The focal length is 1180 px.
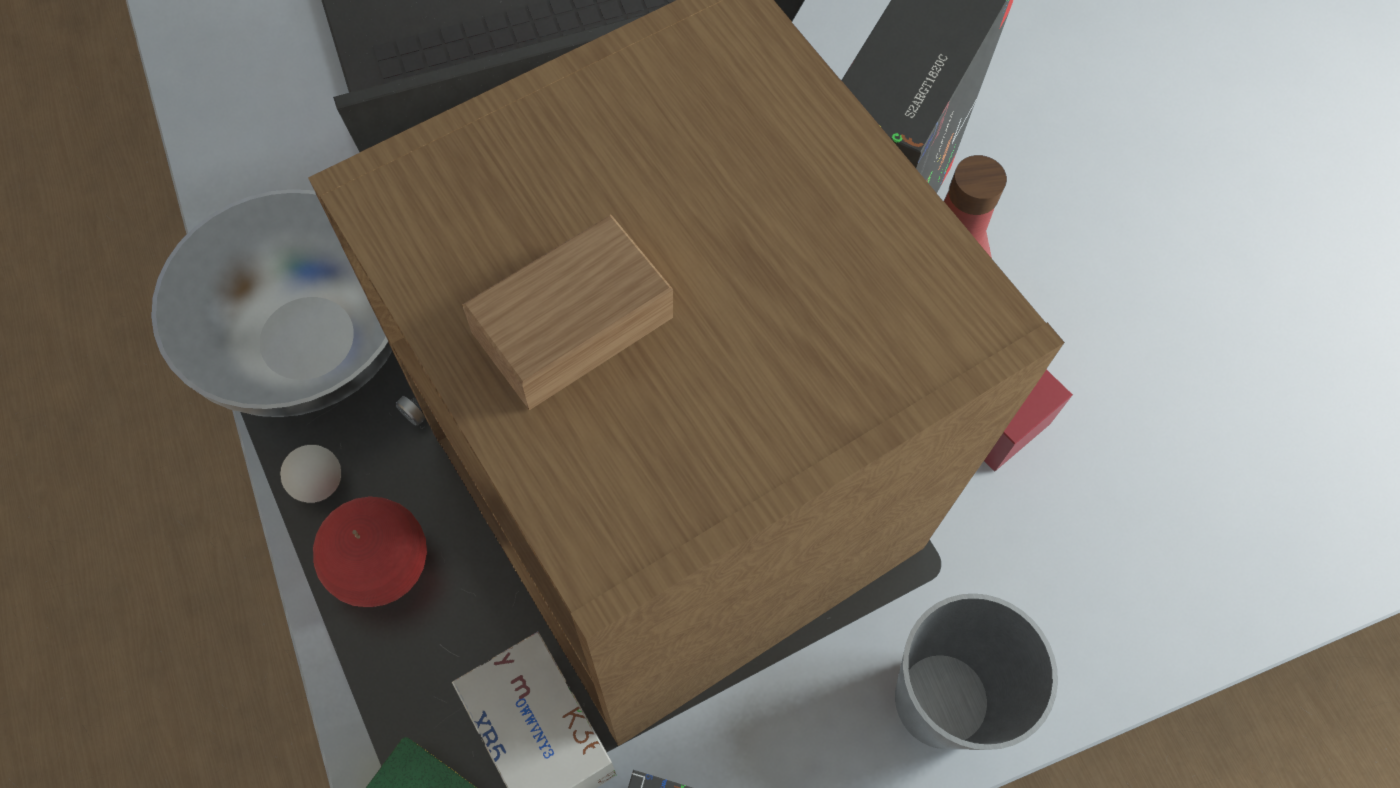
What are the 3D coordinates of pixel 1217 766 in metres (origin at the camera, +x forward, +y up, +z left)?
(1.443, -0.457, -0.635)

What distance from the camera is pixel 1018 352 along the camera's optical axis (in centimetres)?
52.5

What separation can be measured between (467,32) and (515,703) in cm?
56.7

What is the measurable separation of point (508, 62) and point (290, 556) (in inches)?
14.40

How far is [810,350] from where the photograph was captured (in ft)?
1.719

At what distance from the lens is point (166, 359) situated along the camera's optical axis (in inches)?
31.14

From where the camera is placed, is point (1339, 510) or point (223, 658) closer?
point (1339, 510)

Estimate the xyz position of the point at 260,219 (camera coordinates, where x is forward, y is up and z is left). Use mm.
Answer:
(861, 128, 322)

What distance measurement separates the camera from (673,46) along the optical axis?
591 millimetres

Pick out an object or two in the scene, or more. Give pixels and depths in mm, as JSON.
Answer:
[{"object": "bowl", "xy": [267, 309], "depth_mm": 881}, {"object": "block", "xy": [569, 311], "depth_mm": 497}]

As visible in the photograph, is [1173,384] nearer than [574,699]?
No

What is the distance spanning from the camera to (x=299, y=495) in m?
0.800

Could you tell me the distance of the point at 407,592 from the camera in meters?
0.802

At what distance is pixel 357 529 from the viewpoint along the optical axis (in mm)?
750

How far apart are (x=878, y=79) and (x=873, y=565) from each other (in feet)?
0.995

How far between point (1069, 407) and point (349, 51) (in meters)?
0.643

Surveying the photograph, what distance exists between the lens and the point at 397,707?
2.529ft

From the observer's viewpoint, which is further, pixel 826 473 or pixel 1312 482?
pixel 1312 482
